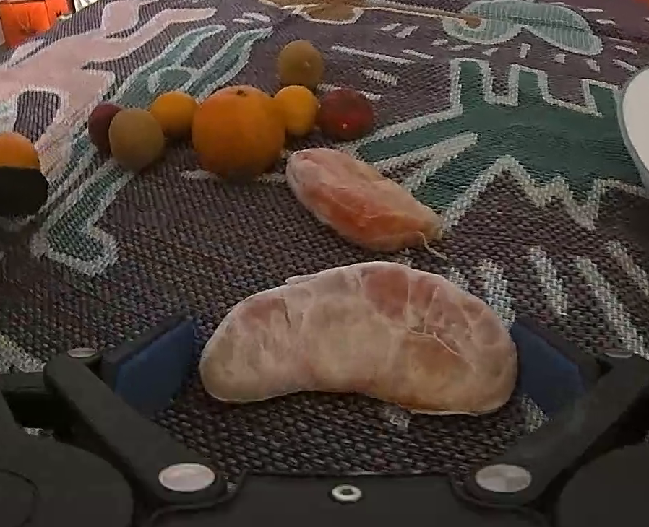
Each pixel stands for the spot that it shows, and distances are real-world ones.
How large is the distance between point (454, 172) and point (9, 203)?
0.172 m

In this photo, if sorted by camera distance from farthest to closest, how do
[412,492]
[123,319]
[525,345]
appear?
[123,319] → [525,345] → [412,492]

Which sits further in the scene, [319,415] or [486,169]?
[486,169]

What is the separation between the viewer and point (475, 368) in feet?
0.415

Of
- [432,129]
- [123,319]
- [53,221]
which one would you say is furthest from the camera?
[432,129]

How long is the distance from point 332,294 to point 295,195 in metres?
0.086

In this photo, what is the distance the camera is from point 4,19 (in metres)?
2.096

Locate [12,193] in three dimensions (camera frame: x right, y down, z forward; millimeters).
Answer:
(-102, -20, 155)

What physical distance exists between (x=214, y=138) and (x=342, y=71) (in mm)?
113

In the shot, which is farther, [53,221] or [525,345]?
[53,221]

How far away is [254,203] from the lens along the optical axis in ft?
0.703

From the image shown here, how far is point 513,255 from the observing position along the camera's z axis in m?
0.183

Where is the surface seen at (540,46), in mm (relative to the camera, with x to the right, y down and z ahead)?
(143, -141, 316)

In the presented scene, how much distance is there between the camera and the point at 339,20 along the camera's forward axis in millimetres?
353

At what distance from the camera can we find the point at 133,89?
28.9 cm

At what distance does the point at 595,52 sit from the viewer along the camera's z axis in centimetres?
30.7

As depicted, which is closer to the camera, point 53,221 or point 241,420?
point 241,420

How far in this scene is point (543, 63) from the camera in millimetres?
298

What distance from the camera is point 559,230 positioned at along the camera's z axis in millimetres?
189

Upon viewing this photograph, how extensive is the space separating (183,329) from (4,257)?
0.117 meters

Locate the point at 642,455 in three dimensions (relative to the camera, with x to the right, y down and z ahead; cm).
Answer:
(3.9, 2.6, 5.7)
